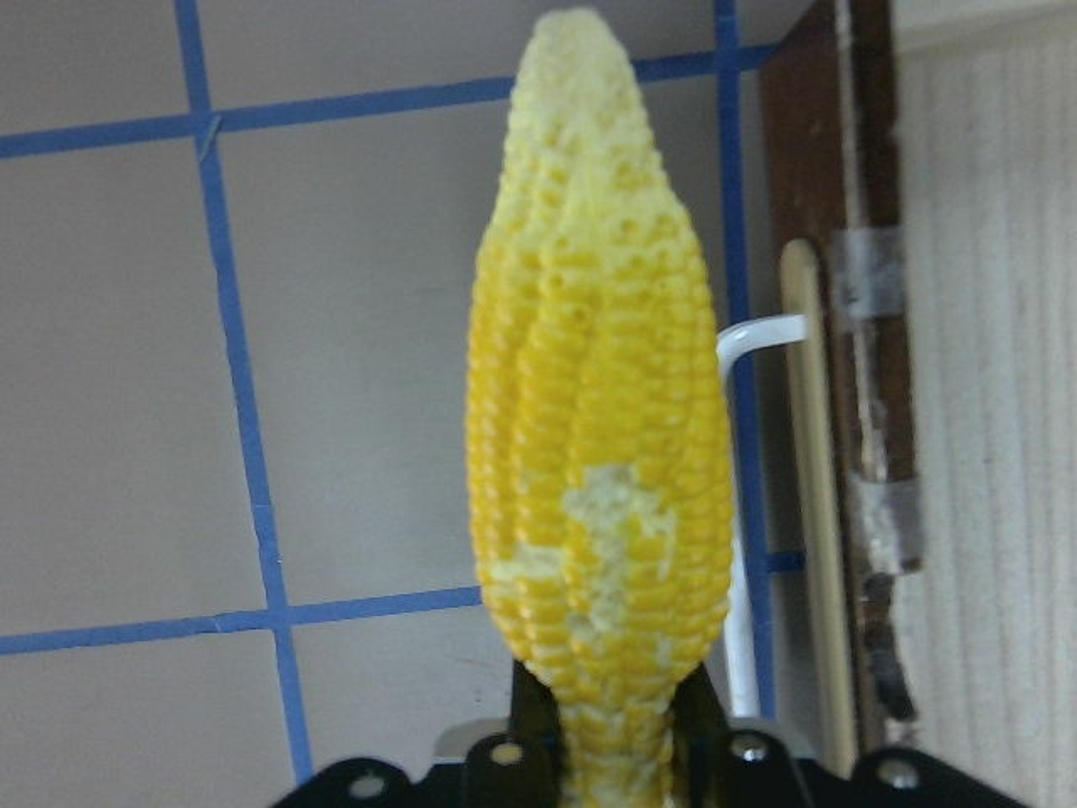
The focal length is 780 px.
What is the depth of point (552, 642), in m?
0.125
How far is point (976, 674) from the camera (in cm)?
37.9
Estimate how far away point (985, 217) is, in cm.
34.5
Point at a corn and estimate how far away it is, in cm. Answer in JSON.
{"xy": [596, 413], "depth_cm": 11.8}
